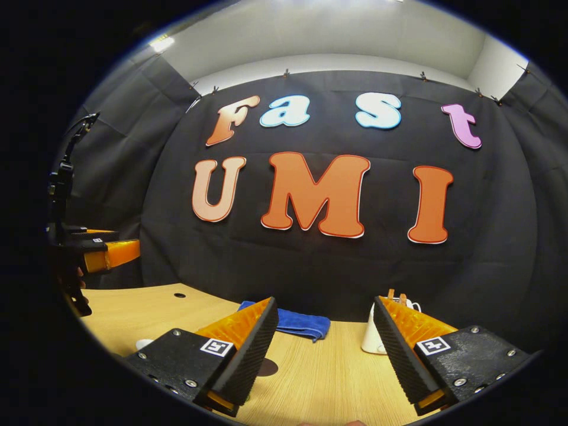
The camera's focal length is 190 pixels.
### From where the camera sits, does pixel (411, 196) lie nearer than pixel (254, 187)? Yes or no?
Yes

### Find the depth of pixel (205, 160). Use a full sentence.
The range from the camera to pixel (205, 160) is 31.0 in.

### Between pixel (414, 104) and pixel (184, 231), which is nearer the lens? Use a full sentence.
Weighing pixel (184, 231) against pixel (414, 104) for camera distance, the nearer is pixel (414, 104).

